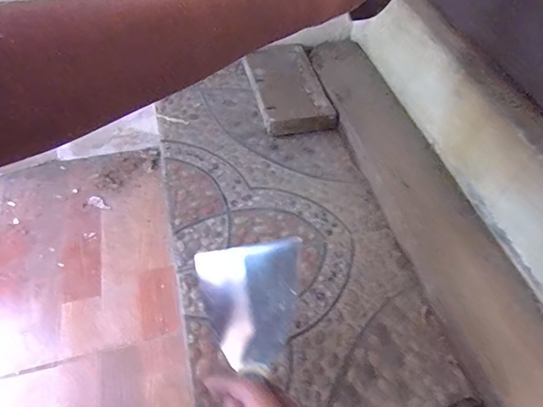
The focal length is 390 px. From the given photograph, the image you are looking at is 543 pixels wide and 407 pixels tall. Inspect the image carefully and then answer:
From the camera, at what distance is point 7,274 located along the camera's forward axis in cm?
65.5

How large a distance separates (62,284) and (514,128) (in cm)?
67.0

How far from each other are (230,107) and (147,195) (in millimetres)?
242

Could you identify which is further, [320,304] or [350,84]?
[350,84]

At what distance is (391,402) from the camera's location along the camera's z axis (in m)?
0.377

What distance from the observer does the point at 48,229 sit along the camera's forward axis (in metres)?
0.705

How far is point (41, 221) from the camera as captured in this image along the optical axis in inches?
28.14

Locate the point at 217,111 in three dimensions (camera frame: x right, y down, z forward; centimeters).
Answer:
(-8.6, -14.9, 63.2)

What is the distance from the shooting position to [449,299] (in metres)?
0.406

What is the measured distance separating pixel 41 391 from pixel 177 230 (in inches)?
11.99

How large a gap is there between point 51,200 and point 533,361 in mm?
772

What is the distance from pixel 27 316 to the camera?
2.022 feet

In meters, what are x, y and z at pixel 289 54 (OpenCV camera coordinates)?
(0.033, -0.267, 0.696)

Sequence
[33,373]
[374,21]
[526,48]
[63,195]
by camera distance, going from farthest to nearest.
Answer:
[63,195], [374,21], [33,373], [526,48]

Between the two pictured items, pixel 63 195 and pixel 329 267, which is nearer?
pixel 329 267

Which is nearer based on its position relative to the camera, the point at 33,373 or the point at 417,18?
the point at 417,18

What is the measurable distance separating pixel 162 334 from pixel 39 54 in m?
0.477

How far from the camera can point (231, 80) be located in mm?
677

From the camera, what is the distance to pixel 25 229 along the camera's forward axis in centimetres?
70.5

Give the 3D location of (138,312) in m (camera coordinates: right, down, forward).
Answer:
(-0.204, 0.167, 0.615)

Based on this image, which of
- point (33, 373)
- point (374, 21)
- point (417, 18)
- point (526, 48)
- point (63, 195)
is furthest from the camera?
point (63, 195)

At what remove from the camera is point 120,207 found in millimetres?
732

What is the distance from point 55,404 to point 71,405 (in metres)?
0.021
